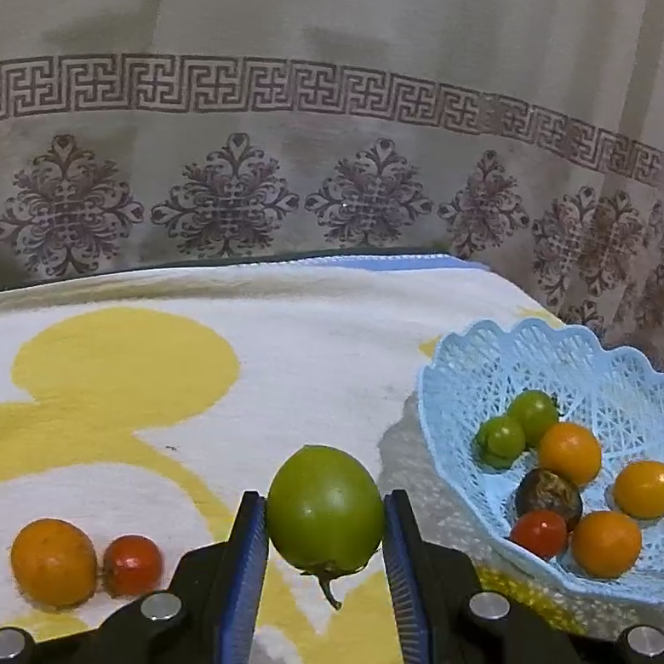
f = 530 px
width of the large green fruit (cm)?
The large green fruit measures 3.0 centimetres across.
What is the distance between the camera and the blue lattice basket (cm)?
Relative to the camera, the blue lattice basket sits at a depth of 30.6 centimetres.
